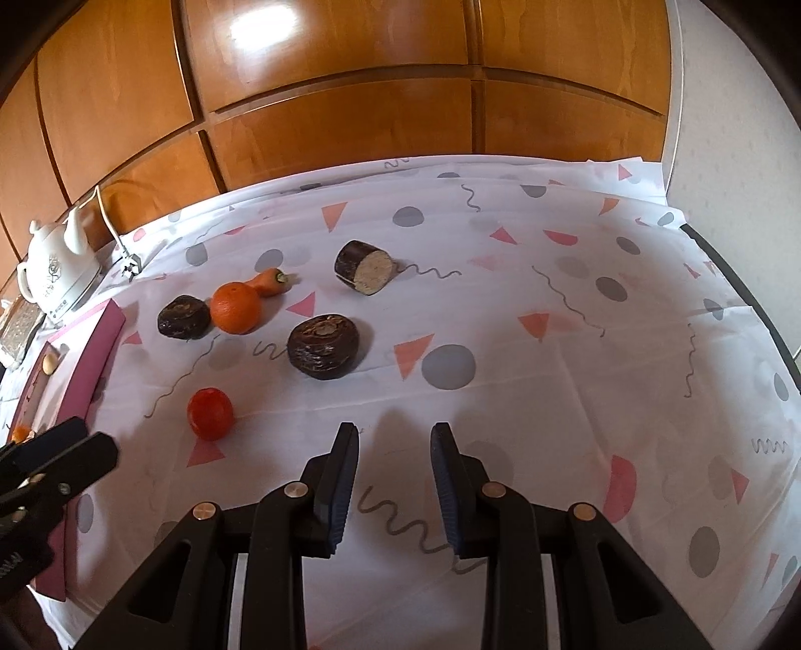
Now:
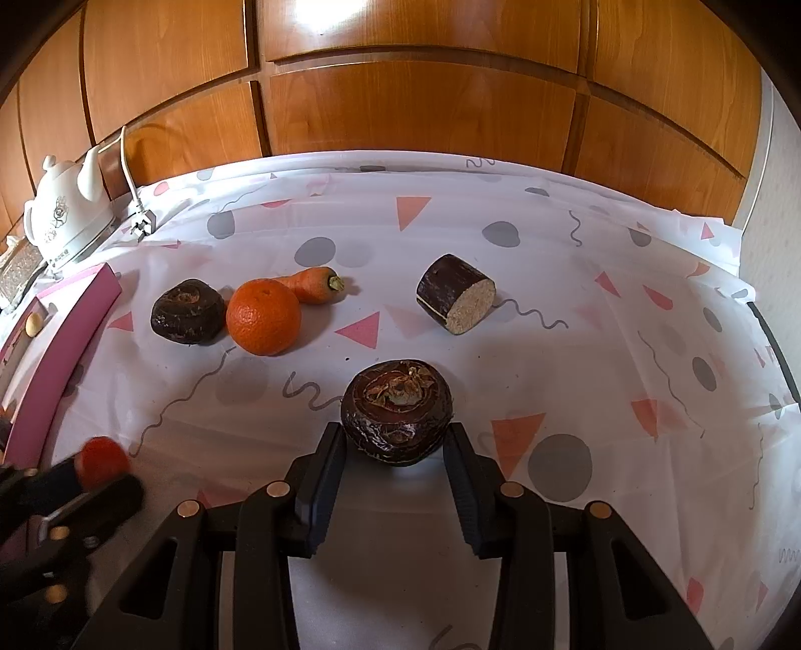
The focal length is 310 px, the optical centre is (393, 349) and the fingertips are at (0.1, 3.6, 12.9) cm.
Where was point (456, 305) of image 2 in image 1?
[358, 272]
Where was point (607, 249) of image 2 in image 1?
[506, 207]
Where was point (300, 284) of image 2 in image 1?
[258, 283]
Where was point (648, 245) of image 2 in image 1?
[544, 195]
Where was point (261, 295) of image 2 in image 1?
[231, 291]
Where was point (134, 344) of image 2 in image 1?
[144, 351]
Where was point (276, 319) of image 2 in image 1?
[243, 305]
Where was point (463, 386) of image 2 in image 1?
[371, 327]
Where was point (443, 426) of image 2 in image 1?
[350, 346]
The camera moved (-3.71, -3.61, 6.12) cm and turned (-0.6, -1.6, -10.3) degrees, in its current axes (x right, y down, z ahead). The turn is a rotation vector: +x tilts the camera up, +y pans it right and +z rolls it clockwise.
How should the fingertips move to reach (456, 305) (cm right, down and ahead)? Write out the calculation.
Same point in image 1: (358, 272)
Lens distortion: small
Corrected for the turn = (358, 272) rotated by (0.6, 1.6, 10.3) degrees = (381, 264)
Parallax in x = 381 - 456 = -75 px
Pixels from centre = 381 - 393 = -12 px
Depth = (focal length * move right - pixels from centre * move ahead) / parallax = (310 * (-3.71) - (-12) * 6.12) / (-75) = (-1150.1 - (-73.44)) / (-75) = -1076.66 / (-75) = 14.4 cm
Right of the camera = (x - centre x) * depth / focal length = (456 - 393) * 14.4 / 310 = 2.9 cm
Down from the camera = (y - centre y) * depth / focal length = (305 - 349) * 14.4 / 310 = -2.0 cm
From the fingertips = (right, down, depth) - fingertips = (2.9, -2.0, 14.4) - (0.1, 3.6, 12.9) = (2.8, -5.6, 1.5) cm
Between the fingers? no
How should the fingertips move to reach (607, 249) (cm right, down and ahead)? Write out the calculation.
Same point in image 1: (506, 207)
Lens distortion: too large to triangulate
Depth ≈ 20.2 cm
Right of the camera ≈ 17.9 cm
Down from the camera ≈ -8.3 cm
From the fingertips = (right, down, depth) - fingertips = (17.9, -8.3, 20.2) - (0.1, 3.6, 12.9) = (17.8, -11.9, 7.3) cm
Between the fingers? no
